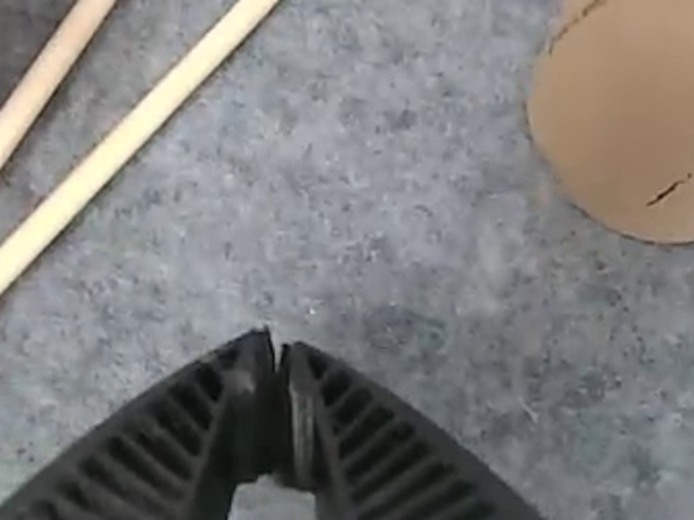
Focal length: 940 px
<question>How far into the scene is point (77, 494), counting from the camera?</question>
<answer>100 mm.</answer>
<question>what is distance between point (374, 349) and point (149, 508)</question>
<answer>72 mm.</answer>
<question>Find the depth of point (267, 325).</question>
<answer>163 mm.</answer>
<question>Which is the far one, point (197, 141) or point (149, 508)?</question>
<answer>Point (197, 141).</answer>
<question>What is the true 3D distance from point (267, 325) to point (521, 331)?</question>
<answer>45 mm.</answer>
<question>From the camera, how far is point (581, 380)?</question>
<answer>169 mm.</answer>
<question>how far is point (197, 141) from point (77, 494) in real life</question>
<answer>83 mm.</answer>
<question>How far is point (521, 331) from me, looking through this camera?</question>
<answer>170 mm.</answer>
